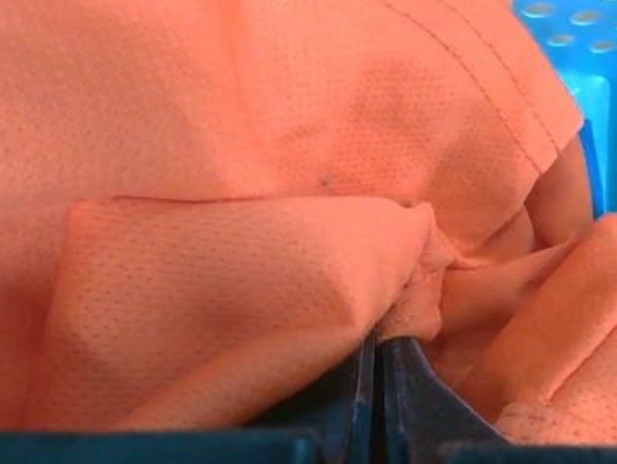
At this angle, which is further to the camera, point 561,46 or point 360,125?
point 561,46

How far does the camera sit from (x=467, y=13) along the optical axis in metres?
0.117

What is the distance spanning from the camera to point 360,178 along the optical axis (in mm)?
121

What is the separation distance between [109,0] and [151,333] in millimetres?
53

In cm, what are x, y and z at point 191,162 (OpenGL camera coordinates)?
(-1.9, 1.1, -10.7)

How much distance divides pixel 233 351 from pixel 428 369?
3.4 centimetres

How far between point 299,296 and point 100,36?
0.052m

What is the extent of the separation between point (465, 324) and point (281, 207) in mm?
52

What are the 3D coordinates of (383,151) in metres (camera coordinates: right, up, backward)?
(0.014, 0.015, -0.121)

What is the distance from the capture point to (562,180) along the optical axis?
0.482 ft

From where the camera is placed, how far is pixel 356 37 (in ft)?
0.373

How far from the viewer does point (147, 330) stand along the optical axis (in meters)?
0.101

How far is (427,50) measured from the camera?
0.115m

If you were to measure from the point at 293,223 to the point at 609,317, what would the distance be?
6.0 centimetres

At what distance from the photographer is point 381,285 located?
109 mm

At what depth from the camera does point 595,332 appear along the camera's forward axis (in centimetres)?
10.8

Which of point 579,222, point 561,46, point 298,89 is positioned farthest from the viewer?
point 561,46

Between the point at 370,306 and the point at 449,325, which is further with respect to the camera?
the point at 449,325

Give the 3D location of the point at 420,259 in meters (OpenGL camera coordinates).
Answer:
(0.023, -0.006, -0.125)

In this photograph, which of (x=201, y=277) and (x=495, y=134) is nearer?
(x=201, y=277)

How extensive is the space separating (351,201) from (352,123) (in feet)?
0.052

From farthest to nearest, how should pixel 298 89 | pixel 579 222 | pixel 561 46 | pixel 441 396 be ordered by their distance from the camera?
pixel 561 46 → pixel 579 222 → pixel 298 89 → pixel 441 396

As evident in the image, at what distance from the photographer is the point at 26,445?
0.035 m
